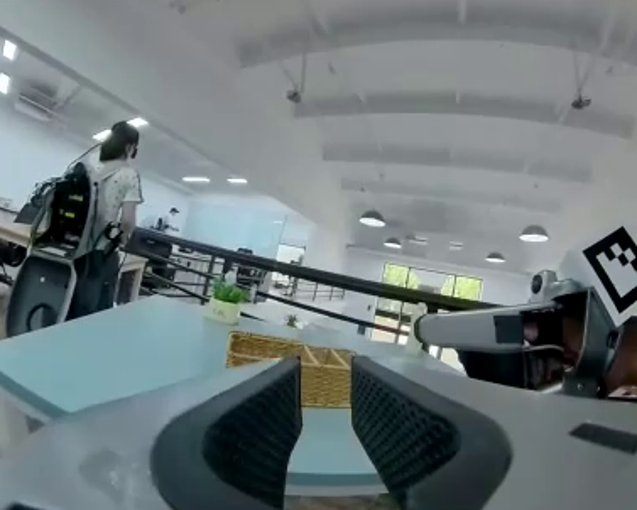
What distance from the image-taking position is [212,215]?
5.709 m

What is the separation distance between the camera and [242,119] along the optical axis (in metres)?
3.280

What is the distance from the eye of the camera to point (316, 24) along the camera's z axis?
2.186 m

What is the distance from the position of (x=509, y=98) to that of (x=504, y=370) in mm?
4051

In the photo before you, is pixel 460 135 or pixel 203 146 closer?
pixel 203 146

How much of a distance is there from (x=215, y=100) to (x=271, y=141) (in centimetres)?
125.0

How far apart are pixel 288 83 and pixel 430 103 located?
6.969ft

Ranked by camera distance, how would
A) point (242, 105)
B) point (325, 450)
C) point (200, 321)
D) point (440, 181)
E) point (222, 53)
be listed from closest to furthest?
point (325, 450), point (200, 321), point (222, 53), point (242, 105), point (440, 181)

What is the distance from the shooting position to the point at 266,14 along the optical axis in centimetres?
210.0

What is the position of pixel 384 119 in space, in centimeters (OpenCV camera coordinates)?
(107.5, -221.7, 374.5)

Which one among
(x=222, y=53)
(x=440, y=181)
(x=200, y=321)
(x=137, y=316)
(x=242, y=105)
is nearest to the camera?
(x=137, y=316)

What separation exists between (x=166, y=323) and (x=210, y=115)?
300.6 cm

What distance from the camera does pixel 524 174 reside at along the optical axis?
3.663m

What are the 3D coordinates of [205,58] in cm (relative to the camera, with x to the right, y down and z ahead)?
(-140.7, -236.8, 245.2)

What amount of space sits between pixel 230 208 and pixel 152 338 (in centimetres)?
558.8

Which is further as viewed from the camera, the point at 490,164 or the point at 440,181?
the point at 440,181

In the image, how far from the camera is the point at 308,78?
318.9 centimetres

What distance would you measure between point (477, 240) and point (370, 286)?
5546 mm

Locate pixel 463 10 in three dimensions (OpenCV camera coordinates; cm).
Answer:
(135.6, -225.9, 155.9)

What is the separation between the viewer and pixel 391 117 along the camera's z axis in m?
3.661

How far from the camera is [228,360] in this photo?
0.435m

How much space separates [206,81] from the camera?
2594mm

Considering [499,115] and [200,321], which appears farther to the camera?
[499,115]
